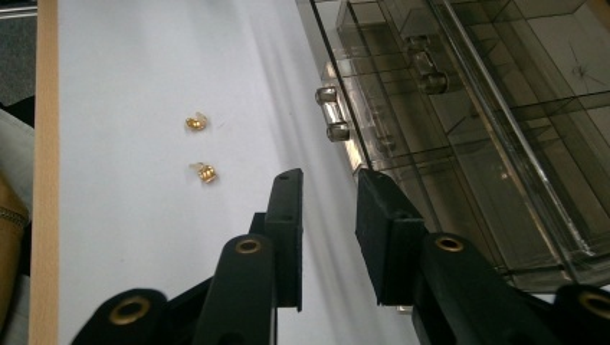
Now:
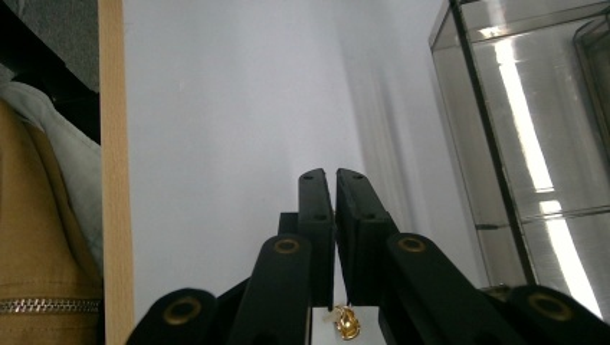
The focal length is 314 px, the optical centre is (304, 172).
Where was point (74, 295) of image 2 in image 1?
[4, 205]
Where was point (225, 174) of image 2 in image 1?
[129, 101]
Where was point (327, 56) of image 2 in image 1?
[198, 37]
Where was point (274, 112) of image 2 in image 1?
[163, 67]
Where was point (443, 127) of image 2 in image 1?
[268, 71]
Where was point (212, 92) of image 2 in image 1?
[122, 57]
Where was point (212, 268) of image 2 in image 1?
[118, 154]
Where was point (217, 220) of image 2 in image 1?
[123, 127]
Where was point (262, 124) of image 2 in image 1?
[155, 73]
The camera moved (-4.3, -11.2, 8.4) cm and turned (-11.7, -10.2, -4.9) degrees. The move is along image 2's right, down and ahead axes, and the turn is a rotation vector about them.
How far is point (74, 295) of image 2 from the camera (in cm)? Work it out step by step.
Same point in image 1: (4, 205)
Lens distortion: small
Corrected for the turn = (4, 205) rotated by (11.7, 10.2, 4.9) degrees = (96, 120)
Shift in y = 120 - 295 = -175 px
Pixels from centre = 120 - 172 = -52 px
Depth = (focal length * move down - pixels from centre * move ahead) / shift = (314 * (-11.2) - (-52) * 8.4) / (-175) = (-3516.8 - (-436.8)) / (-175) = -3080 / (-175) = 17.6 cm
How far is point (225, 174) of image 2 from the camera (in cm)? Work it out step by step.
Same point in image 1: (129, 101)
Lens distortion: small
Corrected for the turn = (129, 101) rotated by (11.7, 10.2, 4.9) degrees = (196, 25)
Shift in y = 25 - 174 = -149 px
Pixels from centre = 25 - 172 = -147 px
Depth = (focal length * move down - pixels from centre * move ahead) / shift = (314 * (-11.2) - (-147) * 8.4) / (-149) = (-3516.8 - (-1234.8)) / (-149) = -2282 / (-149) = 15.3 cm
